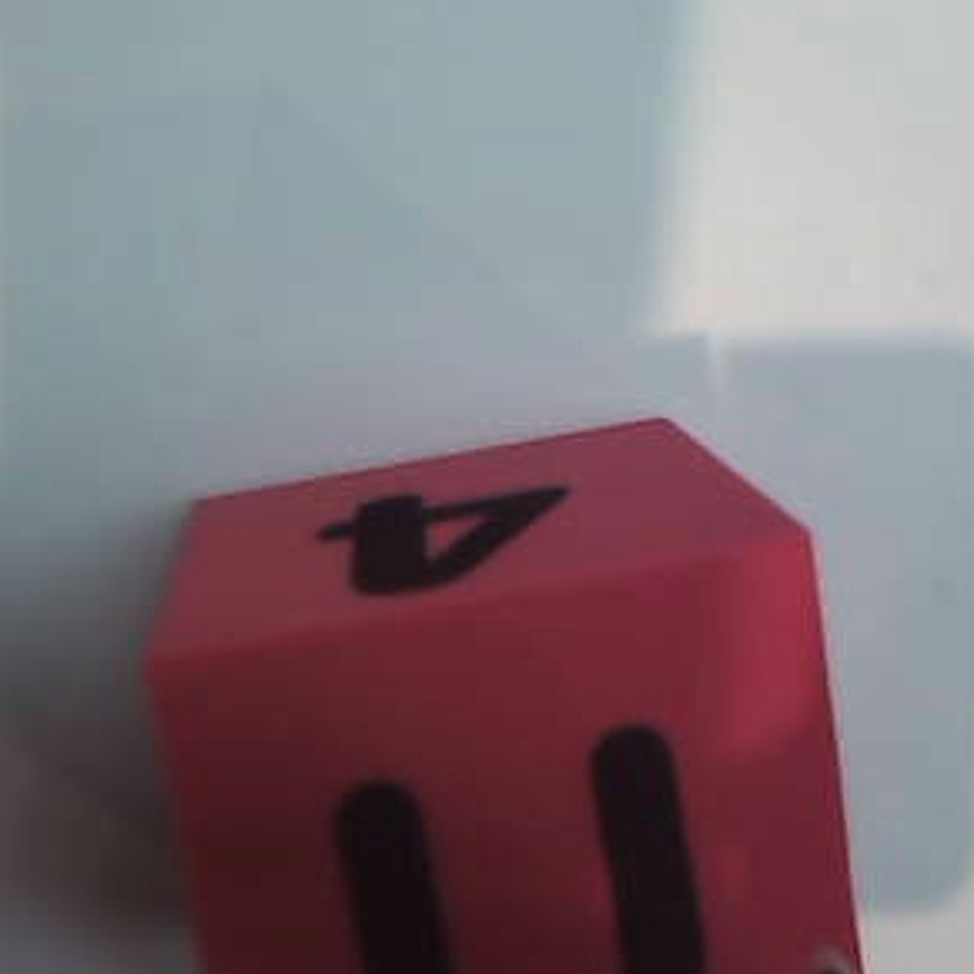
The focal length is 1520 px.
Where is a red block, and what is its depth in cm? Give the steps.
Position in the image: (493, 711)
Edges: (193, 886), (836, 772)
Size in pixels = sqrt((836 - 193)**2 + (886 - 772)**2) = 653 px
True size ~ 5.0 cm
Depth = focal length * true size / size in pixels = 1520 * 5.0 / 653 = 11.6 cm
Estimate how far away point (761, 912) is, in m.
0.120
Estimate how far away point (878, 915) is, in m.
0.176
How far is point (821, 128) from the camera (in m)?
0.160
